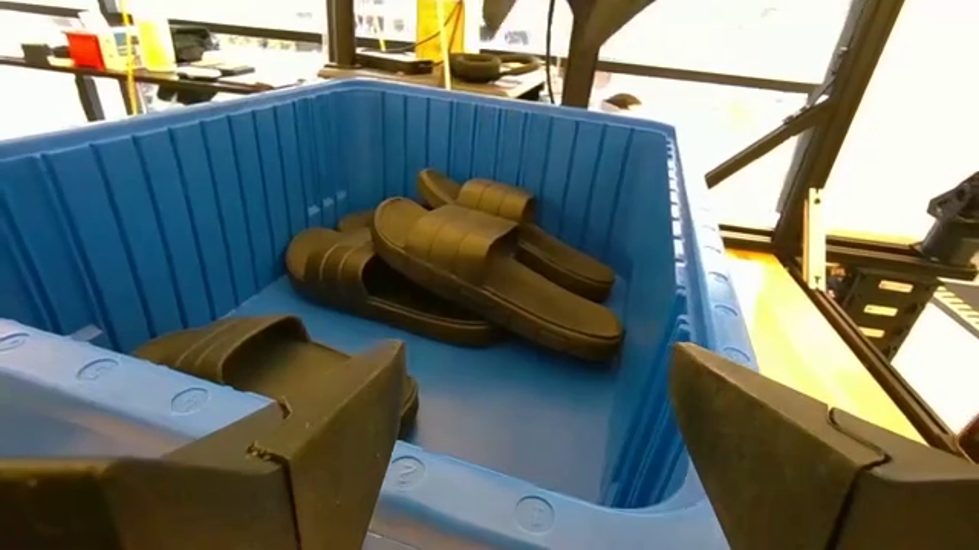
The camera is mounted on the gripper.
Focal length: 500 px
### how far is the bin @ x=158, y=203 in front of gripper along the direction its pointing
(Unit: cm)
25.4 centimetres

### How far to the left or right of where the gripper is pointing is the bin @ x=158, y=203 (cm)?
Left 25.3 centimetres

